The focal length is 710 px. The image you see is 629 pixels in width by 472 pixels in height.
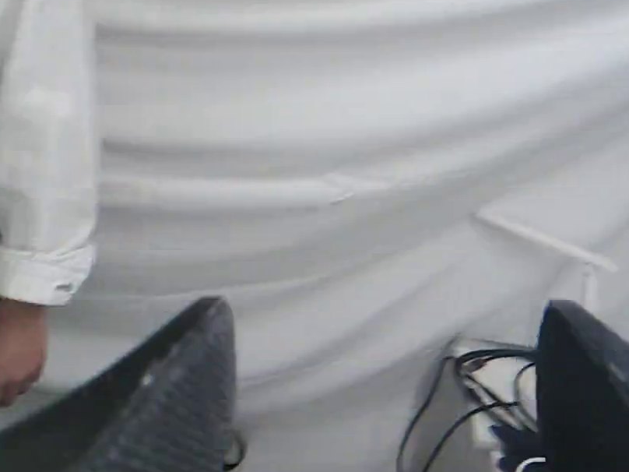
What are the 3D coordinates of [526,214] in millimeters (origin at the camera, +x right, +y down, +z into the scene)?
(257, -25, 839)

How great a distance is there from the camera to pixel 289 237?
73.0 cm

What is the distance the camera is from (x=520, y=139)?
2.452 feet

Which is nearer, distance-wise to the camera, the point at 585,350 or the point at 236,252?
the point at 585,350

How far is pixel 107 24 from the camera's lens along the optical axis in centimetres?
59.5

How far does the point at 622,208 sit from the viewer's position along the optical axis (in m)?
0.879

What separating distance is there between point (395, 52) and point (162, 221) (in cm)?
27.2

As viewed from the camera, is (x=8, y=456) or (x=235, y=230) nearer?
(x=8, y=456)

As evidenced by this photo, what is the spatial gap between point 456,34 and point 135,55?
0.956 feet

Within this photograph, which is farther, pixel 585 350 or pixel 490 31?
pixel 490 31

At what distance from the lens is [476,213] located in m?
0.813

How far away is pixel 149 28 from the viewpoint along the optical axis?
1.967 ft

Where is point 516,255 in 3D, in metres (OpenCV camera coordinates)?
(0.248, 0.025, 0.856)

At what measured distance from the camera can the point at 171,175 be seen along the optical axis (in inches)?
26.27

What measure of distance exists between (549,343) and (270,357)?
2.387ft

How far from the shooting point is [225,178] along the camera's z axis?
678mm

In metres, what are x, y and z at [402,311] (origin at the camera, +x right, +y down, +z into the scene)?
(0.104, 0.089, 0.846)

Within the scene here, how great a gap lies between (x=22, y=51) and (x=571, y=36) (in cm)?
50.4

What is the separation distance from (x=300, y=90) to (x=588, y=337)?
57.4 centimetres

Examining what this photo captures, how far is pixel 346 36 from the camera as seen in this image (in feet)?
2.061

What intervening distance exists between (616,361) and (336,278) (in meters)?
0.708
